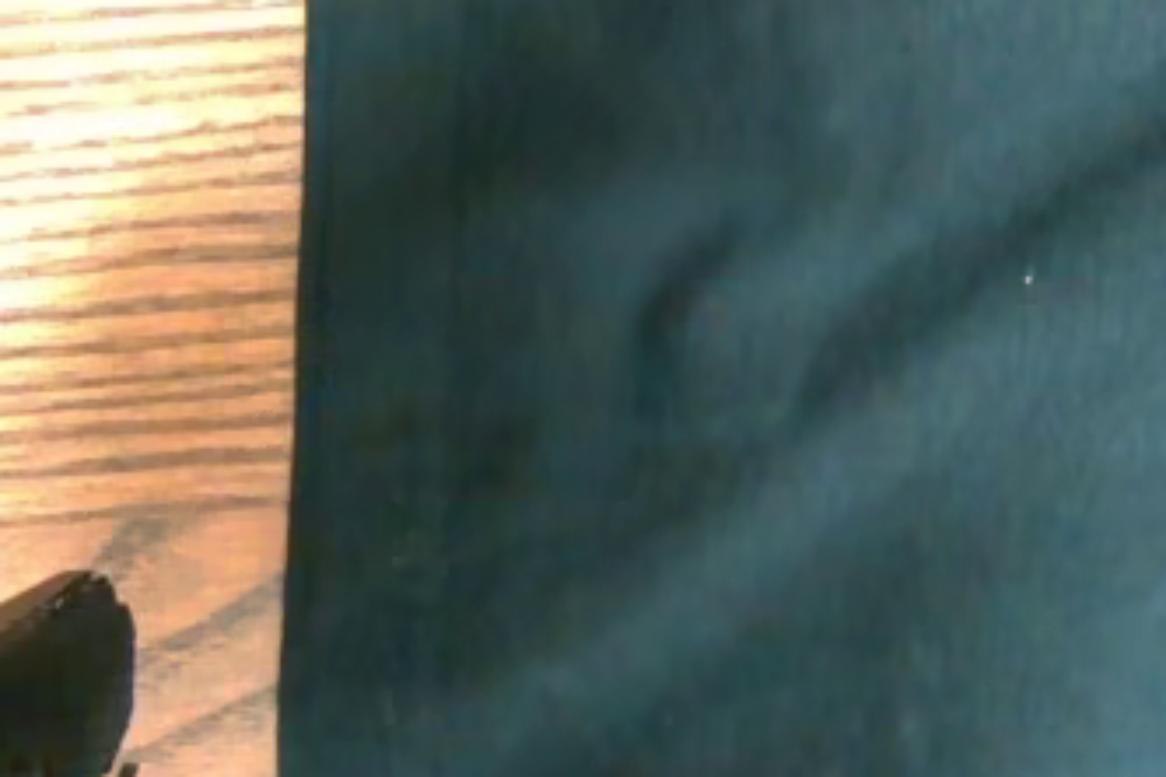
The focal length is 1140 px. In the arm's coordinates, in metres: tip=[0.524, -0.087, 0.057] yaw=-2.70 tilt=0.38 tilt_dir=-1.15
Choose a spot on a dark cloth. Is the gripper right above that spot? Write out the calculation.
Dark cloth: at (1048, 82)
Going straight down, the gripper lands at: (664, 451)
Gap right in the picture ~ 0.051 m
Gap up in the picture ~ 0.051 m
Picture right, in the arm's axes = (cos(yaw), sin(yaw)) = (cos(-2.70), sin(-2.70)) = (-0.904, -0.427)
Picture up, in the arm's axes = (-sin(yaw), cos(yaw)) = (0.427, -0.904)
Move = gap right * picture right + gap up * picture up = 0.051 * (-0.904, -0.427) + 0.051 * (0.427, -0.904) = (-0.024, -0.068) m
Target = tip + move = (0.524, -0.087) + (-0.024, -0.068) = (0.500, -0.155) m
Length of the move = sqrt((-0.024)**2 + (-0.068)**2) = 0.072 m
Lined up (within 0.02 m)? 0.072 >= 0.02, so no
